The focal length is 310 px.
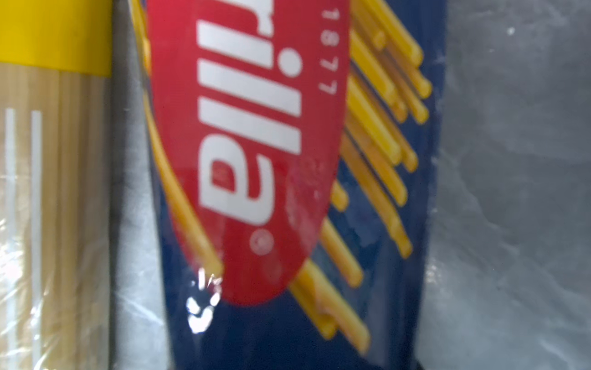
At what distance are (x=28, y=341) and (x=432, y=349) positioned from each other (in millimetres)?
119

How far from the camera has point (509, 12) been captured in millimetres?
79

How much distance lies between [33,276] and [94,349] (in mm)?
34

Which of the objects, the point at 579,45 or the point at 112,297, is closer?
the point at 579,45

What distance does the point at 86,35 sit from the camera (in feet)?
0.264

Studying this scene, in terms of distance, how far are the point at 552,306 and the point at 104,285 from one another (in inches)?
5.49

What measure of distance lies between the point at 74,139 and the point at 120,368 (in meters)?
0.082

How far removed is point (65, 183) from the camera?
0.086 m

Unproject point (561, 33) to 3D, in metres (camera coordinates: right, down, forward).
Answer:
(0.070, -0.037, 0.078)

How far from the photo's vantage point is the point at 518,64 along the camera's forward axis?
8.1 centimetres

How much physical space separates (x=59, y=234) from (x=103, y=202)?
0.015 meters

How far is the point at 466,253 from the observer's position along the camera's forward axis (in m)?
0.093

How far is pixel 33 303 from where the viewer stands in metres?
0.088

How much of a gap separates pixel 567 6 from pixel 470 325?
0.287 feet

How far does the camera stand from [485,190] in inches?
3.50

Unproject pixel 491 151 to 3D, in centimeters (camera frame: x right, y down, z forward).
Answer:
(5.5, -0.9, 8.6)

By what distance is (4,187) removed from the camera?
79mm

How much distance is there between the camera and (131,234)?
10.7 cm

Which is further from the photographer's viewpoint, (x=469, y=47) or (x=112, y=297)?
(x=112, y=297)

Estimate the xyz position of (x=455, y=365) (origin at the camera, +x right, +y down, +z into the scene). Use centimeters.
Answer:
(4.9, 5.2, 10.1)
